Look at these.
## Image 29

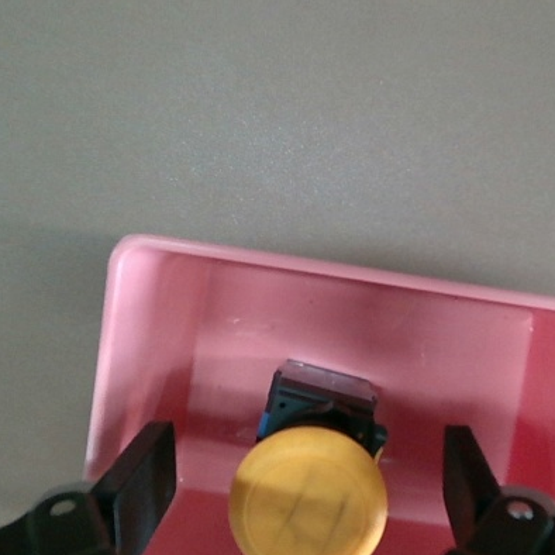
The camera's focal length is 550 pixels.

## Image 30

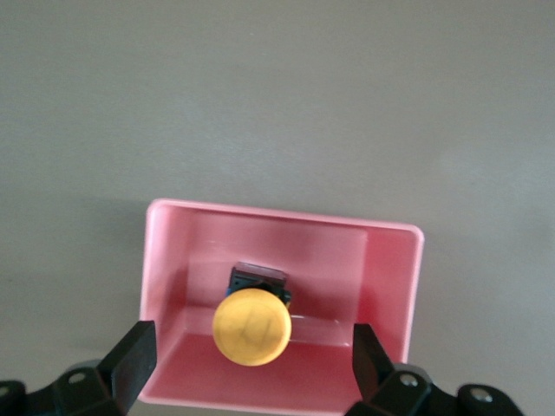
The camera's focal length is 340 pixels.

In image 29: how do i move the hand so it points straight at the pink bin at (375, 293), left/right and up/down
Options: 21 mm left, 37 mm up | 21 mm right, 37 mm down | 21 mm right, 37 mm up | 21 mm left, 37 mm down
21 mm right, 37 mm up
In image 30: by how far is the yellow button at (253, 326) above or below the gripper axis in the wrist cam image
3 mm up
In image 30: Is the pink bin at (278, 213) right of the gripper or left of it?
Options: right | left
right
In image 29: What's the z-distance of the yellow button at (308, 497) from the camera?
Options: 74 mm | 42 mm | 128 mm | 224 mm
128 mm
